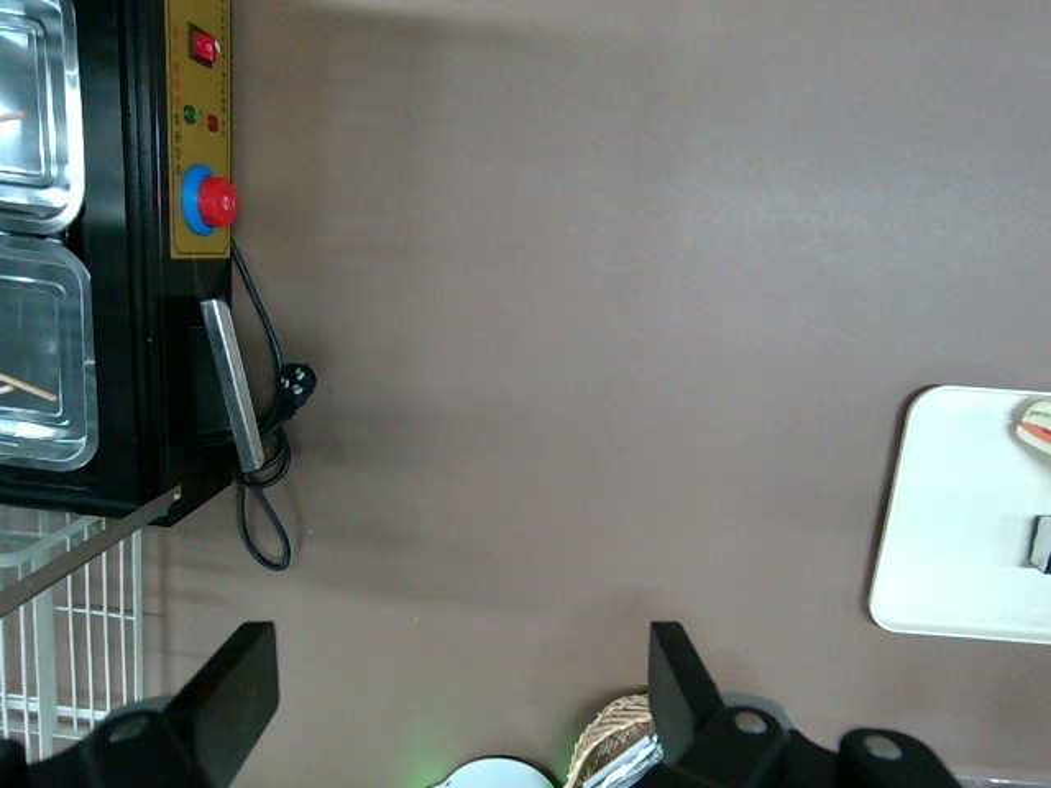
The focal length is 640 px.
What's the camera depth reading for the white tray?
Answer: 605 mm
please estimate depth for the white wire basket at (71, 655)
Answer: 699 mm
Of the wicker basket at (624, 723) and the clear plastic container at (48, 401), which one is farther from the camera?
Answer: The wicker basket
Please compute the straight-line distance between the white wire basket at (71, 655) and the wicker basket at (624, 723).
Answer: 606 mm
